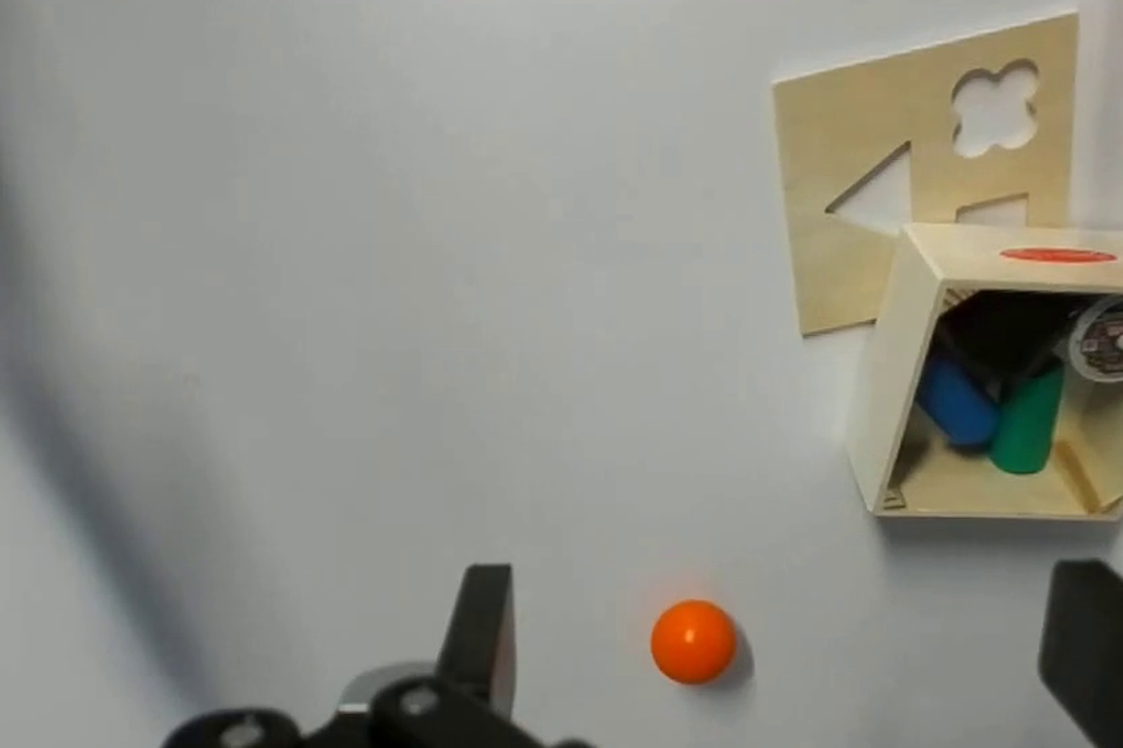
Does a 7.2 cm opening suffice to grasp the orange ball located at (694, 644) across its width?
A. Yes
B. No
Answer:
A
